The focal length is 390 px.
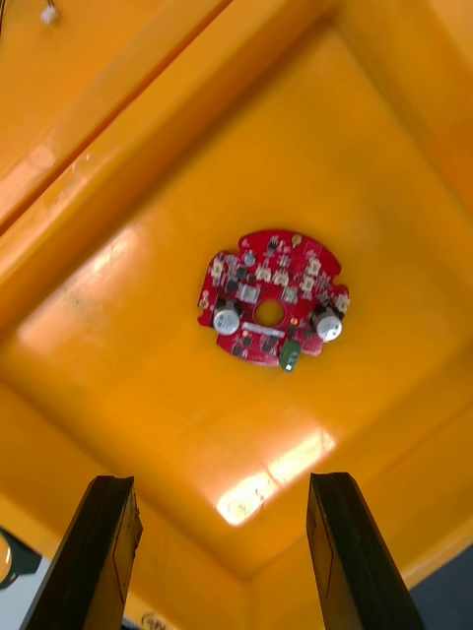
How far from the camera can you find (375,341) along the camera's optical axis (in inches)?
10.41

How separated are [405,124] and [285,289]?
0.122m

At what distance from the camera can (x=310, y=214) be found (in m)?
0.241

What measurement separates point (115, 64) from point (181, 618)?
30.5cm

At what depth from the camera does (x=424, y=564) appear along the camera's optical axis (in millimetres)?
228

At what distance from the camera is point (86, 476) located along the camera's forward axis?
0.844 feet

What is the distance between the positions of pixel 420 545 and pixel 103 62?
0.340 metres

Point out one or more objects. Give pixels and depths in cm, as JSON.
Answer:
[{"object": "round red circuit board", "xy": [273, 296], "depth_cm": 24.1}]

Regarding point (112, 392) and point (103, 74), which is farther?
point (112, 392)

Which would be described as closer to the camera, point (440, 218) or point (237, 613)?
point (440, 218)

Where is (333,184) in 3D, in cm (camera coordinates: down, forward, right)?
(-7.5, 23.8, 6.6)

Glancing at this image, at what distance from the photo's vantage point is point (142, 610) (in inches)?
8.92

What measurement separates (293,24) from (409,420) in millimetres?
261

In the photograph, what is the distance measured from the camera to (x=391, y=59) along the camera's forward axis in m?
0.202

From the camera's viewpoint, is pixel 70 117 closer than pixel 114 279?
Yes

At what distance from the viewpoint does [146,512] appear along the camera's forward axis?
278 mm

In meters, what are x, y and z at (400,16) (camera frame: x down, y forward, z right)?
(-0.134, 0.178, 0.081)

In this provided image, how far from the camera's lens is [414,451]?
284 mm
